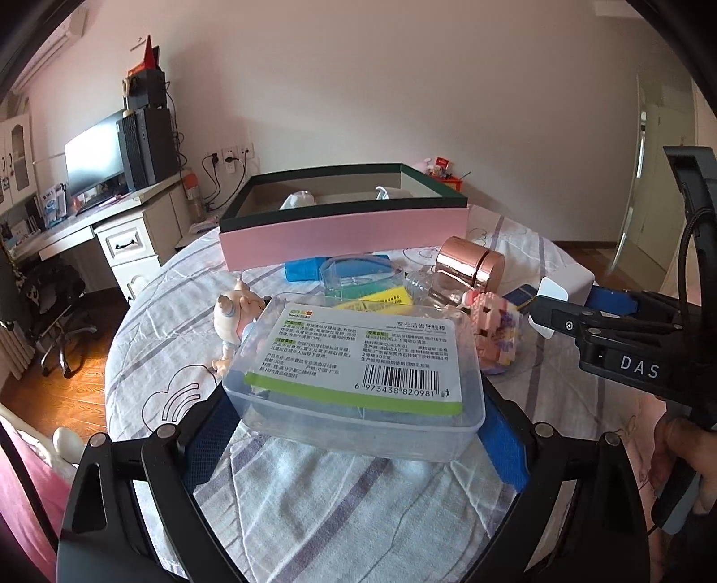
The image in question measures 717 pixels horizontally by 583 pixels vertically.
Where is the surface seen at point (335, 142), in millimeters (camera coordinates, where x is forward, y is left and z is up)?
(1271, 90, 788)

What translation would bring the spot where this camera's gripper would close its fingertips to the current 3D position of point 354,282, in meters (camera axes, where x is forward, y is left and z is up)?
(0.119, -0.001, 0.047)

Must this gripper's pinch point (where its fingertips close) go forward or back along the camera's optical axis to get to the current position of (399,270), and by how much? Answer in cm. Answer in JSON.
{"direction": "forward", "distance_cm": 13.5}

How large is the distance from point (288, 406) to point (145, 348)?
185mm

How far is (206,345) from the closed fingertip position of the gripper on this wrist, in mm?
124

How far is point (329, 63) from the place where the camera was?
101.3cm

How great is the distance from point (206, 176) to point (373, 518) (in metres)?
1.546

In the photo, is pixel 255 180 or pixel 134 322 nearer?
pixel 134 322

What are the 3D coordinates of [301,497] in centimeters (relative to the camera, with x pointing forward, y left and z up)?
(10.3, 2.4, -9.5)

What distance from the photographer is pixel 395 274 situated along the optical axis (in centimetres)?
25.9

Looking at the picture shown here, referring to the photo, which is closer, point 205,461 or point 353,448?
point 205,461

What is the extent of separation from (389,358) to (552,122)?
7.285 ft

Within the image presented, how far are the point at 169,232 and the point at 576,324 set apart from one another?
1.319m

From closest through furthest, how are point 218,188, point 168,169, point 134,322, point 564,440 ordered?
point 564,440, point 134,322, point 168,169, point 218,188

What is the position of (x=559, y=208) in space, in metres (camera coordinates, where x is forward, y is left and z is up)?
(1.680, -1.660, 0.701)

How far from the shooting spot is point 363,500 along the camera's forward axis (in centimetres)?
10.2

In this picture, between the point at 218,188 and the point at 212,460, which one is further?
the point at 218,188

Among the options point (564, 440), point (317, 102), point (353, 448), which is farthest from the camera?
point (317, 102)

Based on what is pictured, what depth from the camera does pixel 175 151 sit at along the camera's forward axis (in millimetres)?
1044

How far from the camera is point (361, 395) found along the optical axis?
0.083 m

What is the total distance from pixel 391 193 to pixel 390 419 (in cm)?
28.0

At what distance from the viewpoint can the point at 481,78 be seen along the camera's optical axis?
1.115 meters

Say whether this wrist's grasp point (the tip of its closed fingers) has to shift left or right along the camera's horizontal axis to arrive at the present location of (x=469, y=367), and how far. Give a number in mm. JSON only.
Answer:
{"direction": "right", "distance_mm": 42}

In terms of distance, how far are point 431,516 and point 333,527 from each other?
0.044 meters

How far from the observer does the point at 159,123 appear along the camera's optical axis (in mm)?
847

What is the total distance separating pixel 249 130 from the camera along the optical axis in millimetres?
1150

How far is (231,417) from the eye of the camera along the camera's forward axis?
88mm
